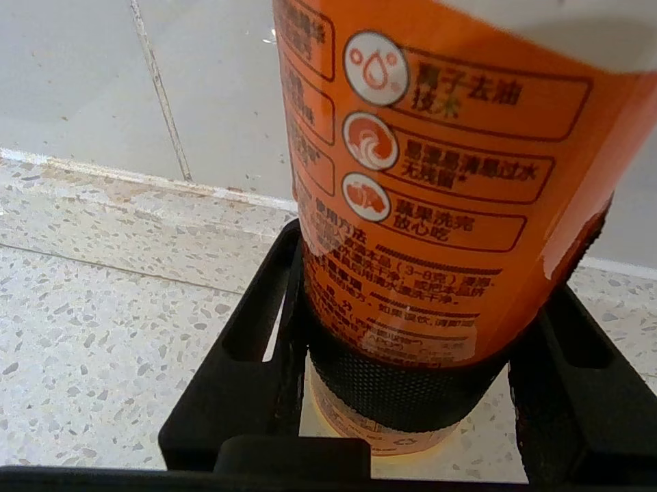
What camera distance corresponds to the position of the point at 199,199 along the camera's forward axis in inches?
6.61

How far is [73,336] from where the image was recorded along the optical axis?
0.175 meters

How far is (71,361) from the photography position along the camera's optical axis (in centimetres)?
16.8

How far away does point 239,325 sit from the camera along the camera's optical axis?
0.259 feet

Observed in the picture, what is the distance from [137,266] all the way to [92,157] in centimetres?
4.6

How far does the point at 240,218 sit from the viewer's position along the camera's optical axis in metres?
0.164

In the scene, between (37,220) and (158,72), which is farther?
(37,220)

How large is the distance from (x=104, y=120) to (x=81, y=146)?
20 mm

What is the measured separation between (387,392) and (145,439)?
10.7 centimetres

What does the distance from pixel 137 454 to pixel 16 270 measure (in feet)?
0.339

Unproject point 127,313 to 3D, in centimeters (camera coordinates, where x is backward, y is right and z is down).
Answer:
(-18.2, -8.0, 2.7)

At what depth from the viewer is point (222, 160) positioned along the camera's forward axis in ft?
0.519

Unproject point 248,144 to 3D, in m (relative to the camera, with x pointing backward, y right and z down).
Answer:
(-0.150, -0.026, -0.034)

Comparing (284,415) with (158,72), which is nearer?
(284,415)

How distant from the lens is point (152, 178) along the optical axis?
17.2cm

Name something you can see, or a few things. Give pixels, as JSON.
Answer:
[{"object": "orange detergent bottle", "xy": [441, 137]}]

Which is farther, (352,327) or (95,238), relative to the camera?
(95,238)

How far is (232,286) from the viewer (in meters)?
0.185
